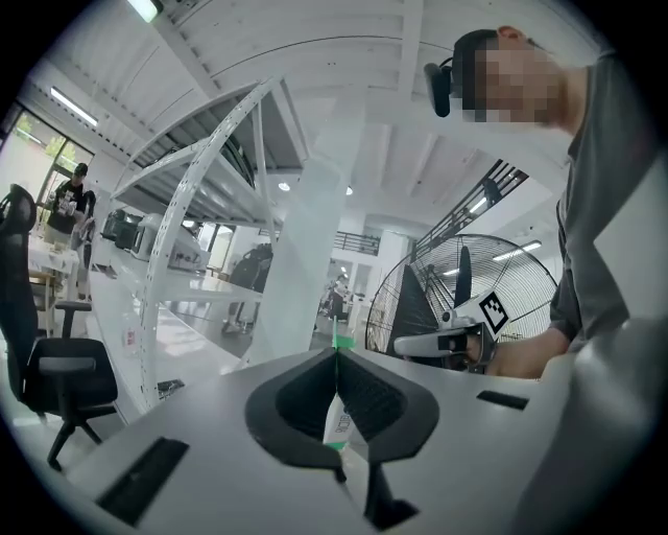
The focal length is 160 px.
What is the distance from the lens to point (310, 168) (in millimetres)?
763

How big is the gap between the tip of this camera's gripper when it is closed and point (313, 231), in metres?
0.63

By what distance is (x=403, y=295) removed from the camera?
2.002ft

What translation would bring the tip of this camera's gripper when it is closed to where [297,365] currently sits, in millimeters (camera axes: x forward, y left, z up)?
(-32, 27, -1)

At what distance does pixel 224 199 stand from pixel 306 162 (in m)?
0.48

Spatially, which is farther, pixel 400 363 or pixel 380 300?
pixel 380 300

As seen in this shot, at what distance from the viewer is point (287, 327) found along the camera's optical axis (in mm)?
628

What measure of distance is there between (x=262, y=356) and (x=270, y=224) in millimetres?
608

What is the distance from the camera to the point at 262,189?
0.58 m

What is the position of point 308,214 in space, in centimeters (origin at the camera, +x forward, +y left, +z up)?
(71.1, 11.6, 24.7)

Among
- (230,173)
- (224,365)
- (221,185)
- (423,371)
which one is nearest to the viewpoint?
(423,371)

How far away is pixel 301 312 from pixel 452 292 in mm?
582

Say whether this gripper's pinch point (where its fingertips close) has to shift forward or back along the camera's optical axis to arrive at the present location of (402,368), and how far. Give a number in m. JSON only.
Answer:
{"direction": "back", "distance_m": 0.041}

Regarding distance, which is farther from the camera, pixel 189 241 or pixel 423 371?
pixel 189 241

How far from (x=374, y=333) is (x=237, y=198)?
35.45 inches

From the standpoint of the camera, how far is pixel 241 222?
92.1 cm

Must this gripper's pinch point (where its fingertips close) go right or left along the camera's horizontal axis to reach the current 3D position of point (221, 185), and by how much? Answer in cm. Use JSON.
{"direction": "left", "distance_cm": 47.3}

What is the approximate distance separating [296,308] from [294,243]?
28.5cm

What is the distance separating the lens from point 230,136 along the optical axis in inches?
19.27

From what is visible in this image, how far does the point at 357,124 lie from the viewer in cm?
81.1

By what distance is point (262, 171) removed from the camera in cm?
53.3

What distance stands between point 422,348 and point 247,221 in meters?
1.07

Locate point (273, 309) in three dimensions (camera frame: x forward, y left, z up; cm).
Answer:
(64.7, 25.7, -18.5)

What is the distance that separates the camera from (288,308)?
0.64 metres

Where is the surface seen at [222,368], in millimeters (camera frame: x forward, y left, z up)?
(617, 556, -510)

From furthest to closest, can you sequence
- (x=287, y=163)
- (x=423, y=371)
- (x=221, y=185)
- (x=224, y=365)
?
(x=287, y=163) > (x=224, y=365) > (x=221, y=185) > (x=423, y=371)

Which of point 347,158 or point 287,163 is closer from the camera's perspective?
point 347,158
